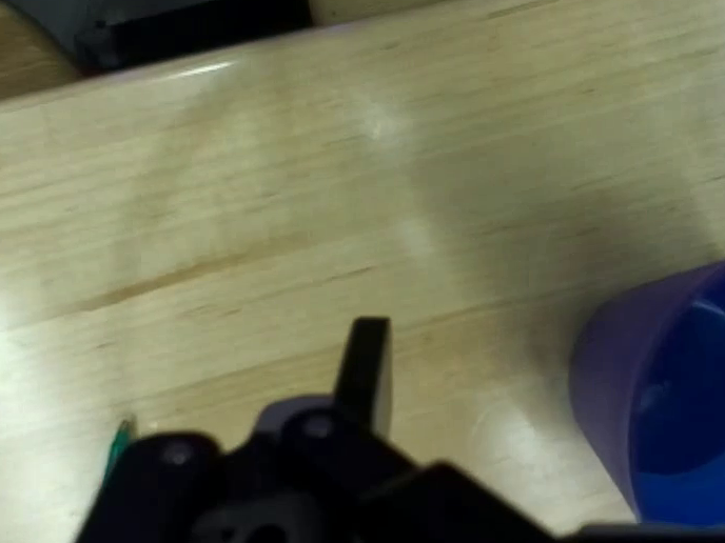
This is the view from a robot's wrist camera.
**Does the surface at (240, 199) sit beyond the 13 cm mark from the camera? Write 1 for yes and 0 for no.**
1

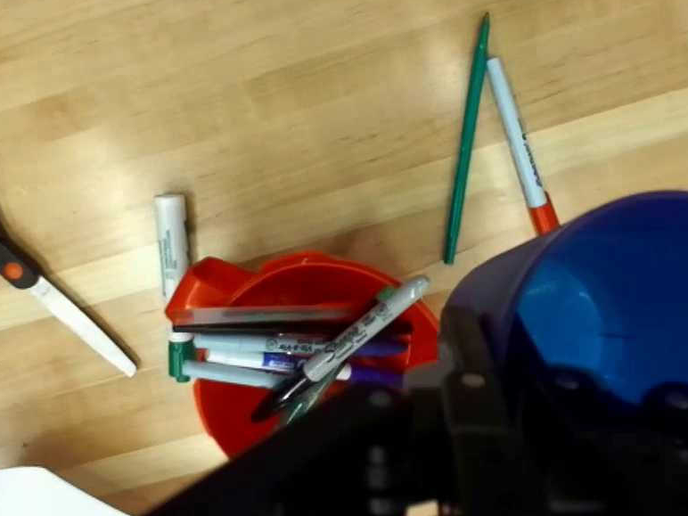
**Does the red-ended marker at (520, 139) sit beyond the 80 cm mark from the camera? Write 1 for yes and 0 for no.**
0

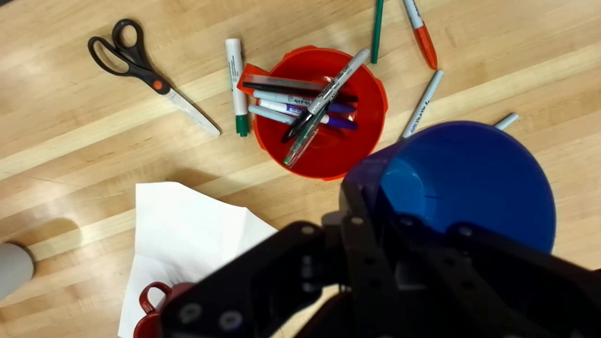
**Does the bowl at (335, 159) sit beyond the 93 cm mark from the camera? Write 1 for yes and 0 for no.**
0

